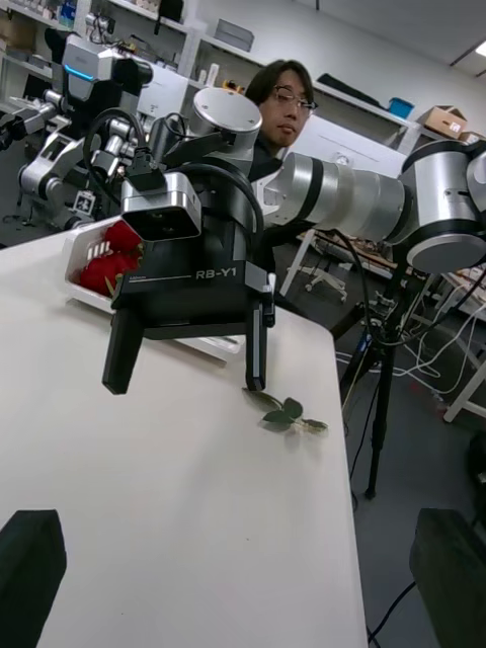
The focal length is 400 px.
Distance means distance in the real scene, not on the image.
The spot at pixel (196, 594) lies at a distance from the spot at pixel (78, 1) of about 21.2 feet.
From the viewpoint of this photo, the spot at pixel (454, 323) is 14.4 feet away.
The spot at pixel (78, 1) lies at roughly 15.9 feet from the camera.
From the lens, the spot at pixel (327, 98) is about 17.0 feet away.
